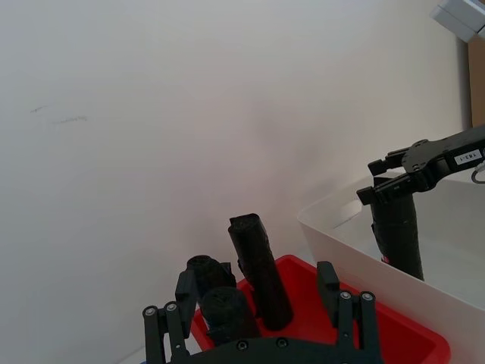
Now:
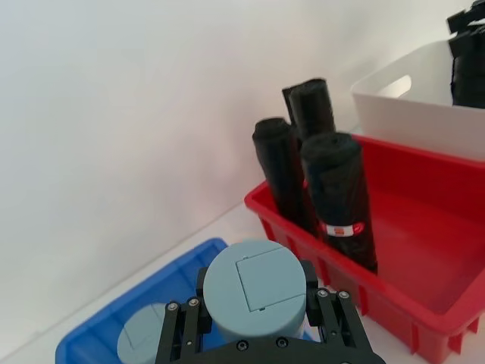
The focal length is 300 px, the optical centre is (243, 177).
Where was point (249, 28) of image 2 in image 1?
[211, 162]
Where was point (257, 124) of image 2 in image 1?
[188, 262]
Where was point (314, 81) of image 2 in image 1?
[251, 216]
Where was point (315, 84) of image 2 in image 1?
[251, 220]
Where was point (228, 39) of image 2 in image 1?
[191, 172]
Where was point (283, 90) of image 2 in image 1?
[230, 219]
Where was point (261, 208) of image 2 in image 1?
[198, 332]
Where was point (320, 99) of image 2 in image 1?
[253, 236]
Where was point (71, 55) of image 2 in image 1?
[54, 192]
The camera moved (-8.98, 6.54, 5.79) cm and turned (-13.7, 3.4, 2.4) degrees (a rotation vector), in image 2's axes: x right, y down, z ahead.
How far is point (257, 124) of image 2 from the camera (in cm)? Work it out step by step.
Same point in image 1: (188, 262)
Lens distortion: small
Without the rotation = (188, 262) rotated by (13.7, -3.4, -2.4) degrees = (174, 191)
Shift in x = 174 − 257 = -83 px
Pixels from centre = 174 − 243 = -69 px
Depth = (focal length × move right − pixels from centre × move ahead) ÷ shift = (300 × (-8.98) − (-69) × 5.79) ÷ (-83) = (-2694 − (-399.51)) ÷ (-83) = -2294.49 ÷ (-83) = 27.6 cm
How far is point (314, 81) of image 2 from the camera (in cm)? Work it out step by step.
Same point in image 1: (251, 216)
Lens distortion: small
Without the rotation = (251, 216) rotated by (13.7, -3.4, -2.4) degrees = (233, 144)
Shift in x = 233 − 314 = -81 px
Pixels from centre = 233 − 243 = -10 px
Depth = (focal length × move right − pixels from centre × move ahead) ÷ shift = (300 × (-8.98) − (-10) × 5.79) ÷ (-81) = (-2694 − (-57.9)) ÷ (-81) = -2636.1 ÷ (-81) = 32.5 cm
